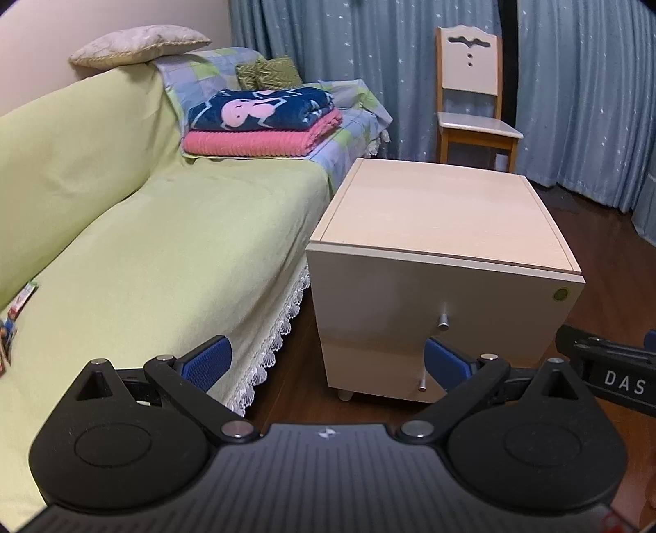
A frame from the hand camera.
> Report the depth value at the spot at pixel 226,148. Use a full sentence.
The distance between the lens and the spot at pixel 226,148 is 35.4 in.
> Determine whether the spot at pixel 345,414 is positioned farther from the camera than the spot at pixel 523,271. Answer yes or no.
Yes.
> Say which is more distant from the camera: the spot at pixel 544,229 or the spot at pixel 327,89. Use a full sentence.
Given the spot at pixel 544,229 and the spot at pixel 327,89, the farther one from the lens is the spot at pixel 327,89.
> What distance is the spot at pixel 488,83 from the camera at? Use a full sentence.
The spot at pixel 488,83 lies at roughly 46.1 in from the camera.
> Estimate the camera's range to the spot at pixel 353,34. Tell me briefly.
The depth of the spot at pixel 353,34 is 49.2 in.
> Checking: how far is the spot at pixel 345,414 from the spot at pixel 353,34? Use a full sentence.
Taking depth into account, the spot at pixel 345,414 and the spot at pixel 353,34 are 66.2 in apart.
